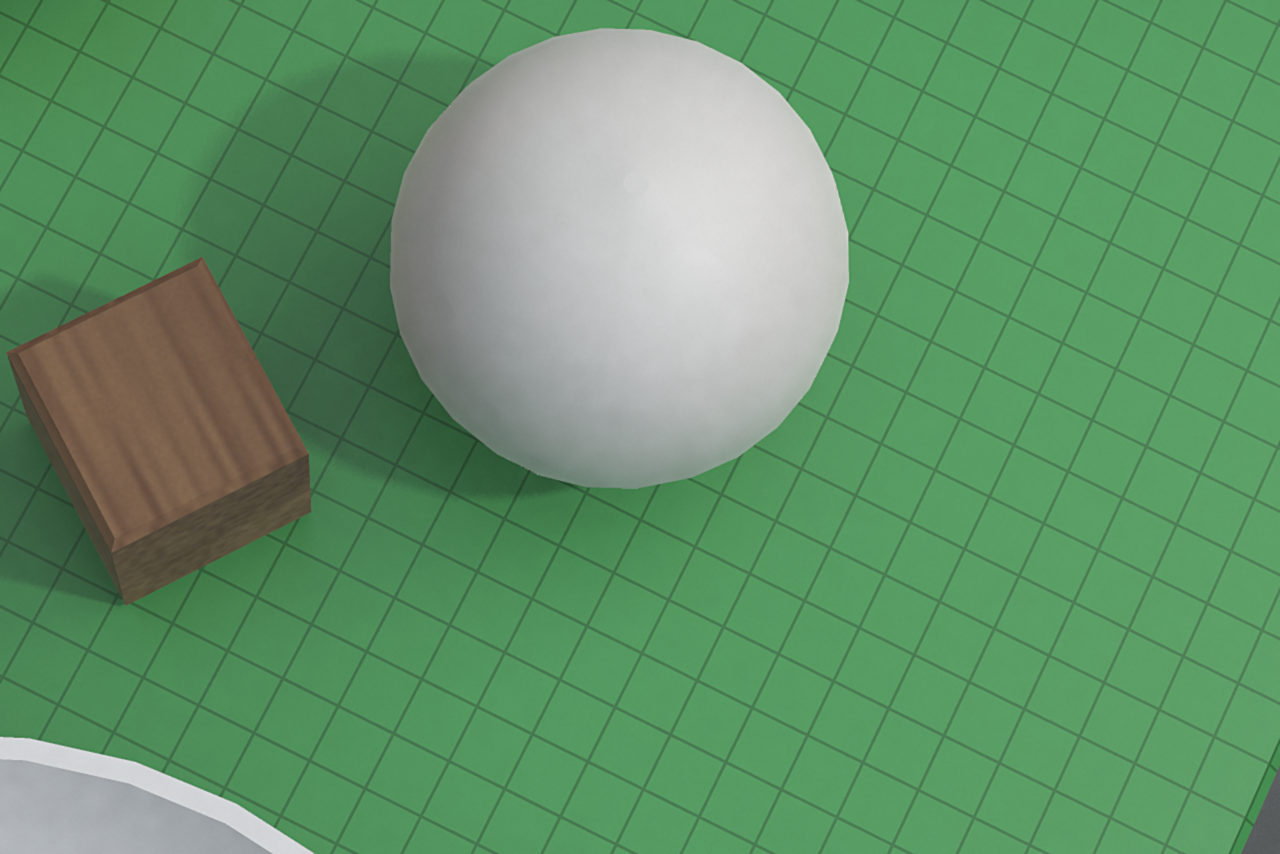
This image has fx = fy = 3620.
Q1. depth of the block at (x=163, y=430)
Answer in a sentence.
A1. From where the picture was taken, the block at (x=163, y=430) is about 511 millimetres away.

Q2. depth of the ball at (x=618, y=258)
Answer in a sentence.
A2. From where the picture was taken, the ball at (x=618, y=258) is about 493 millimetres away.

Q3. depth of the spot at pixel (x=259, y=450)
Answer in a sentence.
A3. From where the picture was taken, the spot at pixel (x=259, y=450) is about 511 millimetres away.

Q4. depth of the spot at pixel (x=609, y=353)
Answer in a sentence.
A4. From where the picture was taken, the spot at pixel (x=609, y=353) is about 496 millimetres away.

